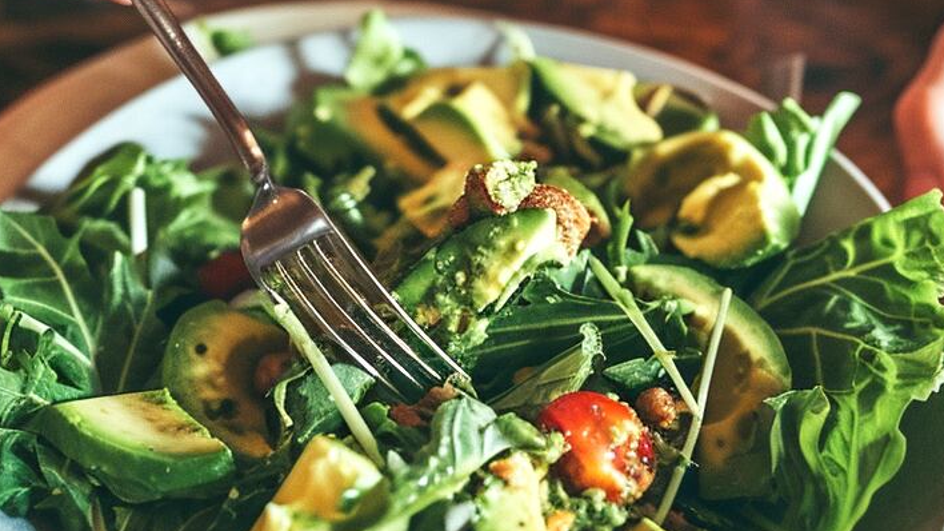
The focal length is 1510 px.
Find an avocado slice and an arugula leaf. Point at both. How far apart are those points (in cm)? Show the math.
Avocado slice: at (732, 379), depth ≈ 39.1 cm
Arugula leaf: at (848, 386), depth ≈ 38.1 cm
Gap across the image ≈ 2.7 cm
Depth gap = 39.1 - 38.1 = 1.0 cm
Distance = sqrt(gap across the image^2 + depth gap^2) = sqrt(2.7^2 + 1.0^2) = 2.9 cm
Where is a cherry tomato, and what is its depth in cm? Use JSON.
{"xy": [600, 444], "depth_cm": 36.1}
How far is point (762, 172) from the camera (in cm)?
42.0
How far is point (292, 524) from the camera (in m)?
0.331
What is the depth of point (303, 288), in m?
0.396
